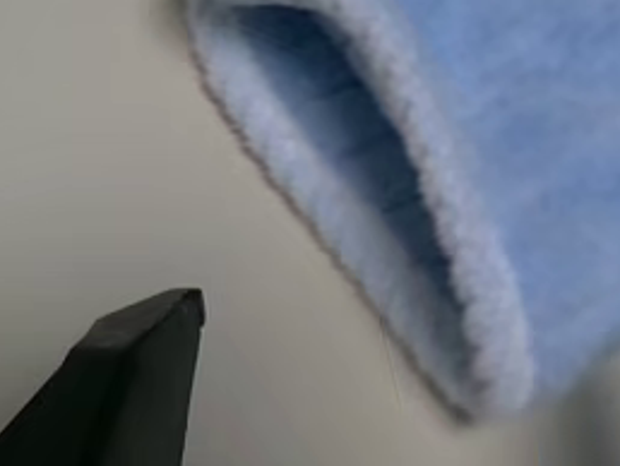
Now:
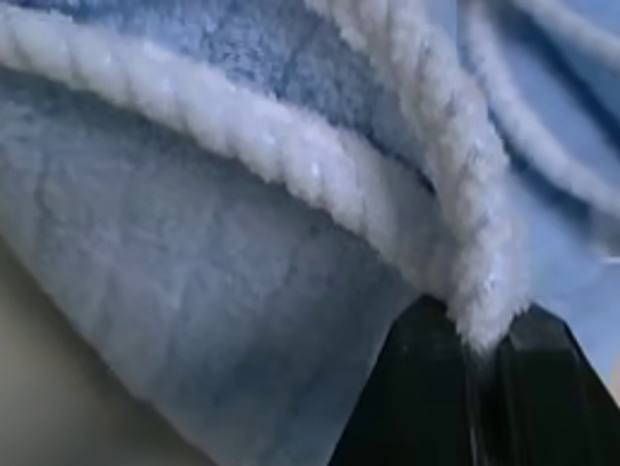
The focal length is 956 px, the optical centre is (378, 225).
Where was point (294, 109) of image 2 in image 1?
moved
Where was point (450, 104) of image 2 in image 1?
moved
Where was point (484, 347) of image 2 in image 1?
on the gripper
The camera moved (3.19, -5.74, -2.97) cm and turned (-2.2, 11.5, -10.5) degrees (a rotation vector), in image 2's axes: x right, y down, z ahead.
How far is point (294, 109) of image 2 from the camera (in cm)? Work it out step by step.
Same point in image 1: it moved, so can't triangulate
Depth by eye ≈ 12.0 cm
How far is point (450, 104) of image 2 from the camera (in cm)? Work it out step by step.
Same point in image 1: it moved, so can't triangulate
Depth by eye ≈ 11.3 cm
